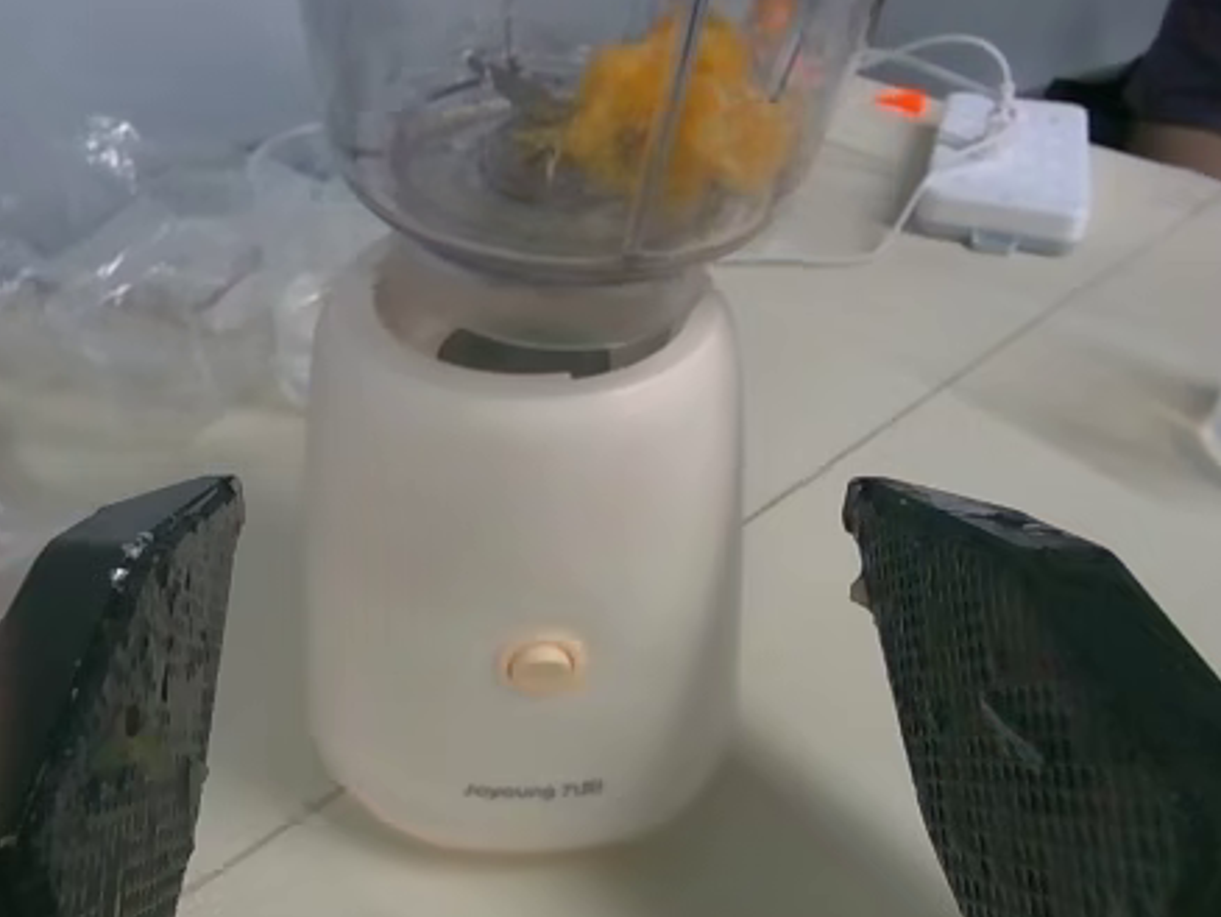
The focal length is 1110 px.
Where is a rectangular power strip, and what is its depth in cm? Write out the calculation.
Pixel: (1018, 199)
Opposite edges: (931, 167), (1089, 184)
Span in pixels = √((1089 - 931)² + (184 - 167)²) = 159 px
Physical span ≈ 8.9 cm
Distance = focal length × physical span / span in pixels = 1110 × 8.9 / 159 = 62.1 cm
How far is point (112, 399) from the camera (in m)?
0.461
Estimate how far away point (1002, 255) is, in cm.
60.5
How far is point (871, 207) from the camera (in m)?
0.652
